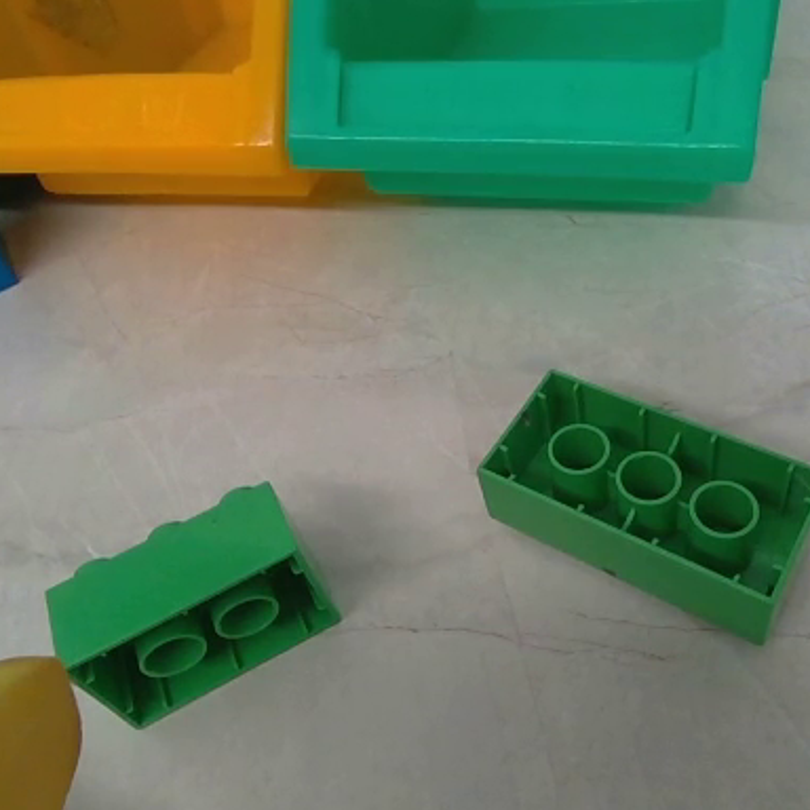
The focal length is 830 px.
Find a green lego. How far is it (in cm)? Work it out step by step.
Position in the image: (686, 511)
Opposite edges: (613, 575), (681, 418)
Size in pixels = √((681 - 613)² + (575 - 418)²) = 171 px
Physical size ≈ 3.6 cm
Distance = focal length × physical size / size in pixels = 830 × 3.6 / 171 = 17.5 cm
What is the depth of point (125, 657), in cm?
17.3
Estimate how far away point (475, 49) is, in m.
0.322
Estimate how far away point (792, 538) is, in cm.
16.4
